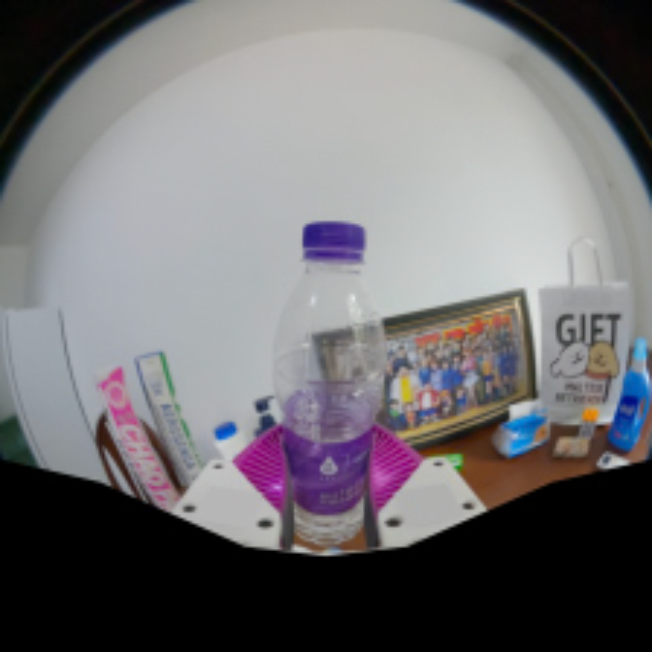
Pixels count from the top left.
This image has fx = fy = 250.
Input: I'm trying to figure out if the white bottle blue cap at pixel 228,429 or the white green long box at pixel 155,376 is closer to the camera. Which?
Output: The white green long box.
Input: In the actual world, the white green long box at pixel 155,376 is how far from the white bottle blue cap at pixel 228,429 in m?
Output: About 0.190 m.
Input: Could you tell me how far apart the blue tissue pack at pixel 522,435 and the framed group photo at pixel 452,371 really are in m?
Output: About 0.253 m.
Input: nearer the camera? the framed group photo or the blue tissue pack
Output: The blue tissue pack.
